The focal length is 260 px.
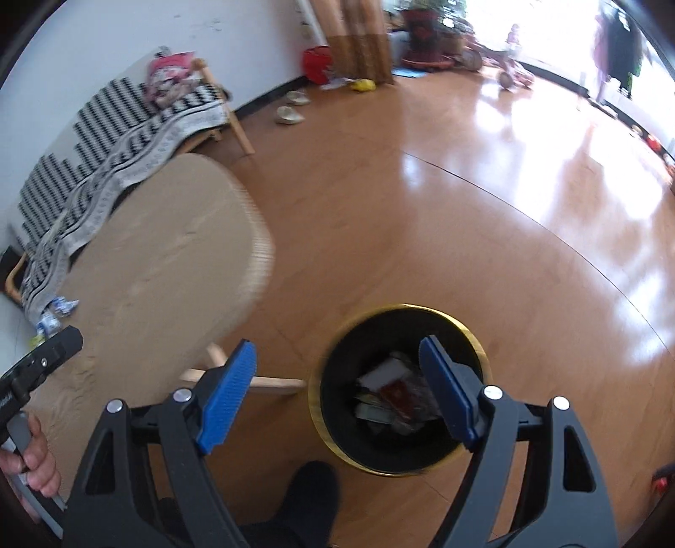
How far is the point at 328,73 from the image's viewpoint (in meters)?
1.627

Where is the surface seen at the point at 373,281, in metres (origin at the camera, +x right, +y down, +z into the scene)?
(0.092, 0.013, 0.697)

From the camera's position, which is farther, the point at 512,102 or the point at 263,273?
the point at 512,102

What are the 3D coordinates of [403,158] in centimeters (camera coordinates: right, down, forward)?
(26.0, -47.2, 94.0)

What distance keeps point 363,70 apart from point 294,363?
74.34 inches

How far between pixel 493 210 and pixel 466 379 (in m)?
0.833

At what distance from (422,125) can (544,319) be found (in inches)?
40.12

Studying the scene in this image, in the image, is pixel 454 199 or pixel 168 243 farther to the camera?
pixel 454 199

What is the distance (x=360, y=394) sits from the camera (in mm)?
511

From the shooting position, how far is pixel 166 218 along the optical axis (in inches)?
12.64

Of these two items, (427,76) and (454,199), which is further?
(427,76)

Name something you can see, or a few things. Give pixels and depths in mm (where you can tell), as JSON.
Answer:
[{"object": "red bucket", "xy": [317, 63], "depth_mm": 1569}, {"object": "wooden chair", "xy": [139, 127]}, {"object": "blue-white trash", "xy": [65, 306]}, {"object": "tan table", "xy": [169, 270], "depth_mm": 256}]

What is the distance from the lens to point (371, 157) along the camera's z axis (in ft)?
3.245

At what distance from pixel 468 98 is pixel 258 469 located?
6.546 feet

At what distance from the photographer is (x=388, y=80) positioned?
1397 mm

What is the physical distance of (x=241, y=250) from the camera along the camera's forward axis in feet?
0.788

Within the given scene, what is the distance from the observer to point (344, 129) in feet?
3.819

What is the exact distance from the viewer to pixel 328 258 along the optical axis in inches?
30.32
